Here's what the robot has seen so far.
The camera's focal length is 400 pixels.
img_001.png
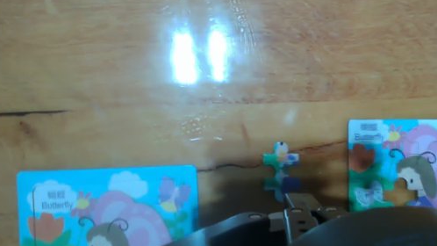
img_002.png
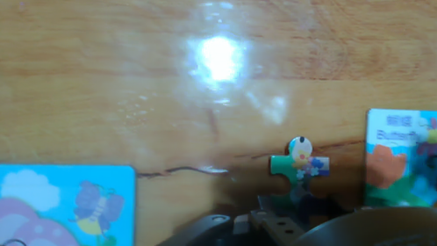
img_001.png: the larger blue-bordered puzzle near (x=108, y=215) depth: 34.0 cm
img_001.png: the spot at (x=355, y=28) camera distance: 33.8 cm
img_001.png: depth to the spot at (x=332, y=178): 34.3 cm
